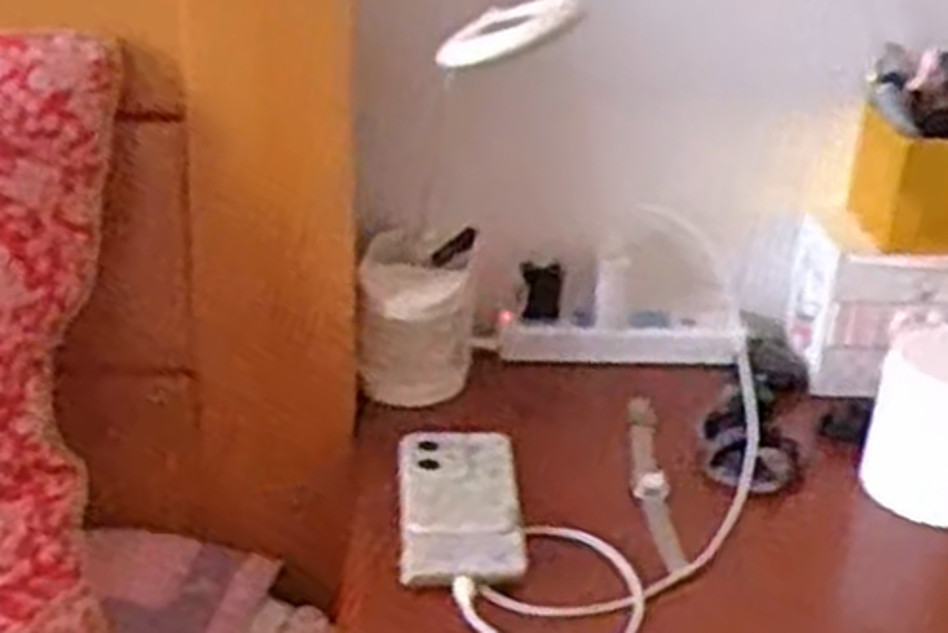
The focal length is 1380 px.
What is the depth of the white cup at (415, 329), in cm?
105.0
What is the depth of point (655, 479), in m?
0.97
